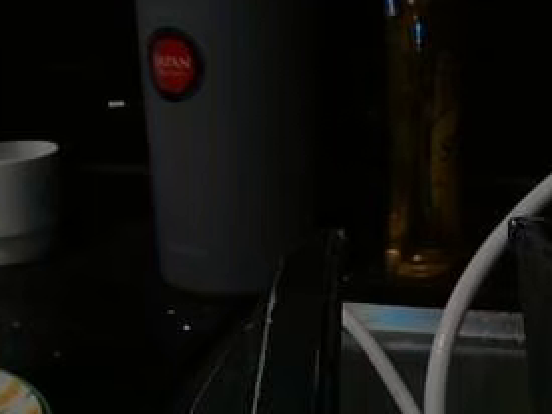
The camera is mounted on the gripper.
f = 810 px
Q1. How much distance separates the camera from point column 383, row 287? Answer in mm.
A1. 571 millimetres

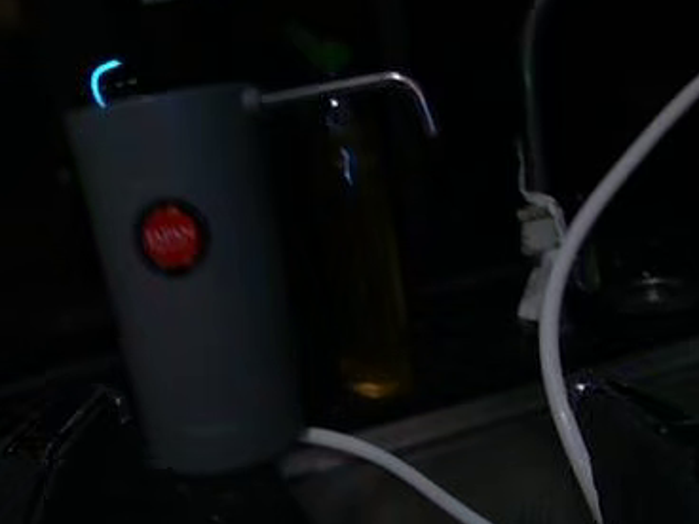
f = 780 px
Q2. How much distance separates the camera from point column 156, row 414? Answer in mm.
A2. 492 millimetres

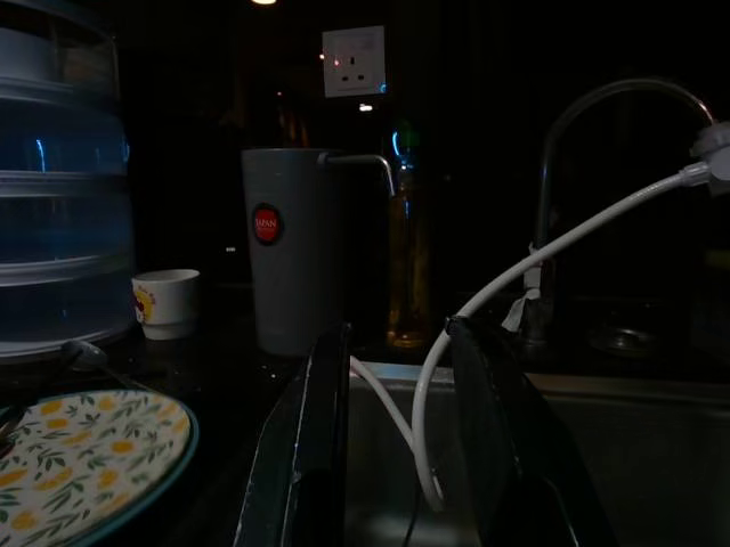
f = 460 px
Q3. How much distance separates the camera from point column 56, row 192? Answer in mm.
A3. 543 millimetres

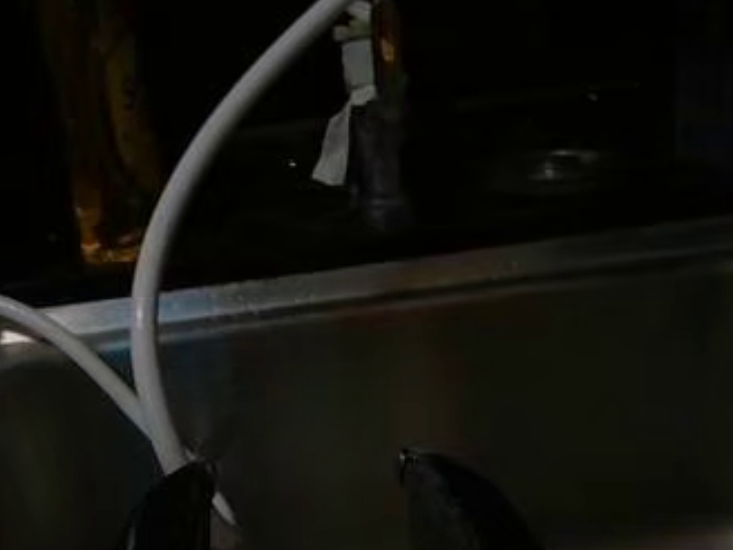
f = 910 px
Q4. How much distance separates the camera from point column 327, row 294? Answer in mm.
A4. 496 millimetres

